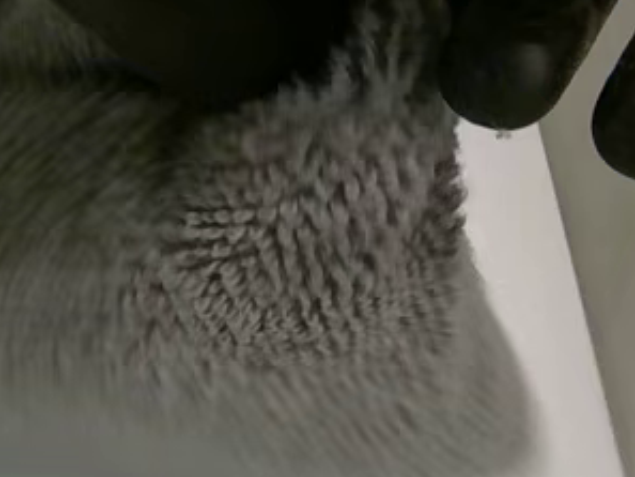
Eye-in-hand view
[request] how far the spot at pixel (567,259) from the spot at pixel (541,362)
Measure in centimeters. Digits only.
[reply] 11.0
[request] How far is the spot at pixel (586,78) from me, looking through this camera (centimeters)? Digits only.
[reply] 66.0
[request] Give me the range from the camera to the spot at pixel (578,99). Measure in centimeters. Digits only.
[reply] 66.4
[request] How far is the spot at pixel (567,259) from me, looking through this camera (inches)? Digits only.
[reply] 25.3
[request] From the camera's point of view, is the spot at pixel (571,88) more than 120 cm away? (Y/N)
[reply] N
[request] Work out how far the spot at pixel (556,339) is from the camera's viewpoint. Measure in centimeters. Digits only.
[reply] 59.4
